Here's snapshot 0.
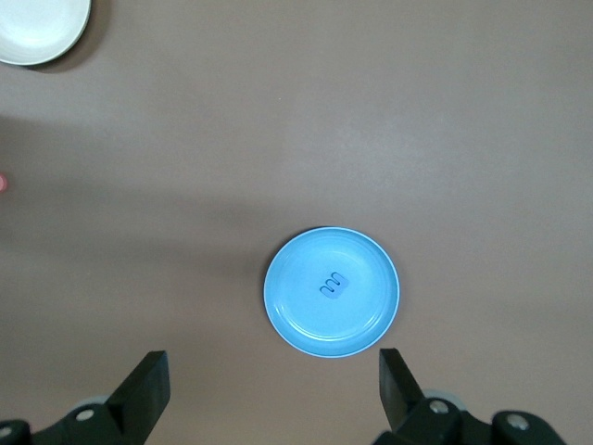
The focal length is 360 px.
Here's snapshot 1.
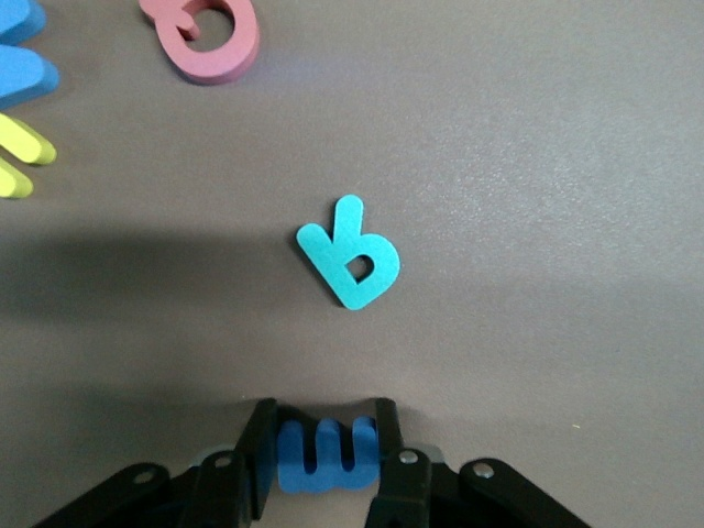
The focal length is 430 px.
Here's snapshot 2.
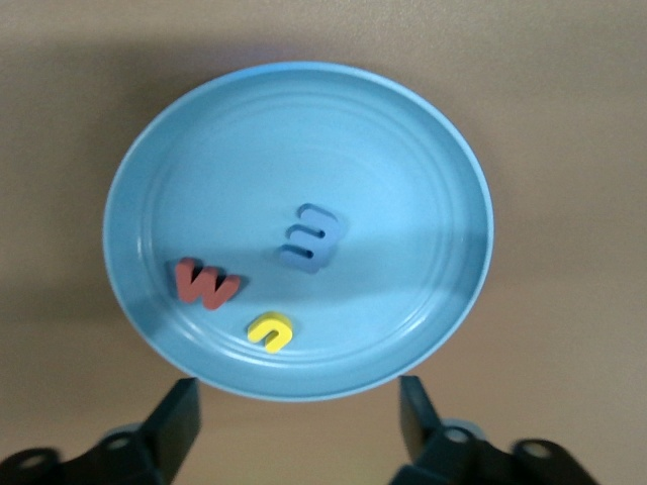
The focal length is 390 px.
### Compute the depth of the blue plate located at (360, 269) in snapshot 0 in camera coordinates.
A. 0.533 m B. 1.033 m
A.

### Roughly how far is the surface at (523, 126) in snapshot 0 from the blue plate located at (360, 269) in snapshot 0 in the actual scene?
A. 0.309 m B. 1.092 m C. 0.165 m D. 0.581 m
A.

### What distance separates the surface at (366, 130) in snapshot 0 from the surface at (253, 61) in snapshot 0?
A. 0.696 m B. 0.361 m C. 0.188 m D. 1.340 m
C.

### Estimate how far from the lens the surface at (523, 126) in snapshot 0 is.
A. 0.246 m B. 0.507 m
B.

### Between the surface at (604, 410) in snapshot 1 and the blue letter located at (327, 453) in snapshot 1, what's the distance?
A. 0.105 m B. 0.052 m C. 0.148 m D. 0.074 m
A.

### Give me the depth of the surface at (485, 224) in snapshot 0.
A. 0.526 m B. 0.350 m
A.

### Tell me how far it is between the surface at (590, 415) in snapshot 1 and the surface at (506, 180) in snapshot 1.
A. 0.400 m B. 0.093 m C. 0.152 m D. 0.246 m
B.

